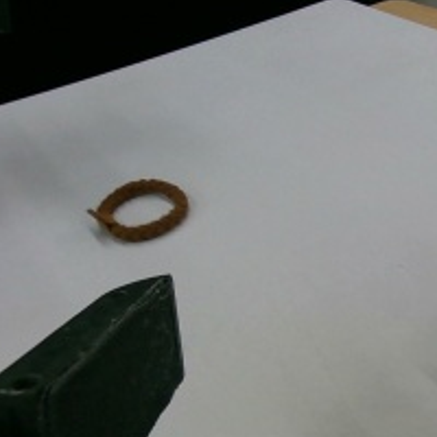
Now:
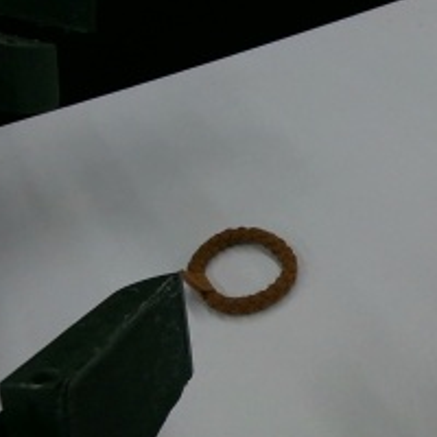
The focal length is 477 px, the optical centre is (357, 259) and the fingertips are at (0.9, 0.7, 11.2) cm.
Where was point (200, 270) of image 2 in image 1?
[108, 212]
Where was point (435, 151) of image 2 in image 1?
[309, 119]
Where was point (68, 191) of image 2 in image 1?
out of view
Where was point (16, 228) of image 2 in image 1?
out of view
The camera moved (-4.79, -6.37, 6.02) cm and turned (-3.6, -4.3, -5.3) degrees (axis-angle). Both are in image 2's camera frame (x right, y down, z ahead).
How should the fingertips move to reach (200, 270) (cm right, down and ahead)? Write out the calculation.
In image 1: (108, 212)
Lens distortion: small
Corrected for the turn = (108, 212) rotated by (3.6, 4.3, 5.3) degrees = (156, 163)
Disparity in y = 163 - 270 = -107 px
Pixels from centre = 163 - 259 = -96 px
Depth = (focal length · move down - pixels from centre · move ahead) / disparity = (477 · (-6.37) - (-96) · 6.02) / (-107) = (-3038.49 - (-577.92)) / (-107) = -2460.57 / (-107) = 23.0 cm
Right of the camera = (x - centre x) · depth / focal length = (200 - 357) · 23.0 / 477 = -7.6 cm
Down from the camera = (y - centre y) · depth / focal length = (270 - 259) · 23.0 / 477 = 0.5 cm
Offset = (right, down, depth) - fingertips = (-7.6, 0.5, 23.0) - (0.9, 0.7, 11.2) = (-8.5, -0.2, 11.8) cm
Between the fingers? no
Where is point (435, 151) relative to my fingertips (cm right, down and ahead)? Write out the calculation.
In image 1: (309, 119)
Lens distortion: small
Corrected for the turn = (309, 119) rotated by (3.6, 4.3, 5.3) degrees = (359, 84)
Disparity in x = 359 - 435 = -76 px
Pixels from centre = 359 - 357 = 2 px
Depth = (focal length · move right - pixels from centre · move ahead) / disparity = (477 · (-4.79) - 2 · 6.02) / (-76) = (-2284.83 - 12.04) / (-76) = -2296.87 / (-76) = 30.2 cm
Right of the camera = (x - centre x) · depth / focal length = (435 - 357) · 30.2 / 477 = 4.9 cm
Down from the camera = (y - centre y) · depth / focal length = (151 - 259) · 30.2 / 477 = -6.8 cm
Offset = (right, down, depth) - fingertips = (4.9, -6.8, 30.2) - (0.9, 0.7, 11.2) = (4.0, -7.5, 19.0) cm
Between the fingers? no
